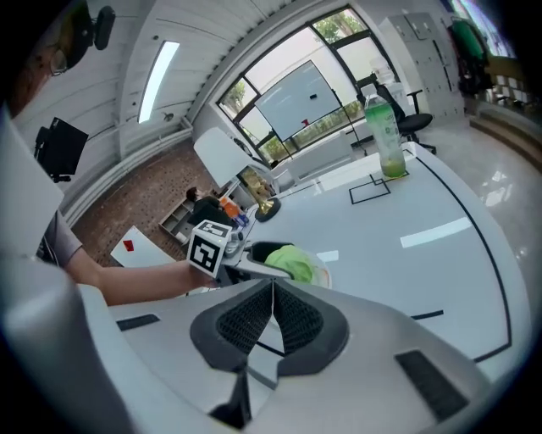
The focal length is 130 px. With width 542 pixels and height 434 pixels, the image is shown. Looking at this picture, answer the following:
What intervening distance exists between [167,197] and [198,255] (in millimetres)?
2773

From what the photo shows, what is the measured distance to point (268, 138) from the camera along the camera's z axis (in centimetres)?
268.3

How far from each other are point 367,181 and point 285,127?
84.24 inches

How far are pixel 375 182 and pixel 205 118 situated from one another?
356.7 centimetres

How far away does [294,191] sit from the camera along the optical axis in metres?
0.509

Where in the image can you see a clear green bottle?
(385, 136)

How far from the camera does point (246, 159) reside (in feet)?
1.261

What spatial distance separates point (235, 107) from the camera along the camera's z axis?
2.290 m

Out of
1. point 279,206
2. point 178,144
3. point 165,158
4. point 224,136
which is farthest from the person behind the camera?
point 178,144

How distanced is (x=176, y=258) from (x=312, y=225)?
260.5cm

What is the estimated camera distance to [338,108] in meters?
1.441

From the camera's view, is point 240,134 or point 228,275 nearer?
point 228,275

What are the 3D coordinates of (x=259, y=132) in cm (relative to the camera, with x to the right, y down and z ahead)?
(-27.7, -196.7, 264.7)

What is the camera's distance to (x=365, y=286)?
15.2cm

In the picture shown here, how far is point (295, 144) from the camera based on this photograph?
2.560 meters

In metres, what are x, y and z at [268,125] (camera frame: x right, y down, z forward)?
(-0.058, -2.037, 2.493)

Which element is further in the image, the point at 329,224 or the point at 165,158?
the point at 165,158

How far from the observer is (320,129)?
222.4 cm
